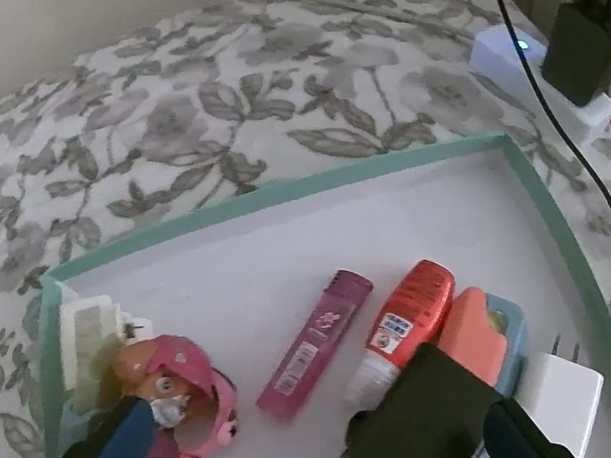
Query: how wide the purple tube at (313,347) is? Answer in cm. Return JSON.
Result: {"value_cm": 1.9}
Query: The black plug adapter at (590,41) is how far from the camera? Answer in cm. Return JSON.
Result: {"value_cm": 15.5}
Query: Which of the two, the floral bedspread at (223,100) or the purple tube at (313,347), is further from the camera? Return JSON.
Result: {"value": "floral bedspread"}
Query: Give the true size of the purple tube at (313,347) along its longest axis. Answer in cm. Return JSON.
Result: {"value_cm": 7.7}
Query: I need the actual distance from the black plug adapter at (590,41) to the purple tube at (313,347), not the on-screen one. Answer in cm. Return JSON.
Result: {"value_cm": 23.1}
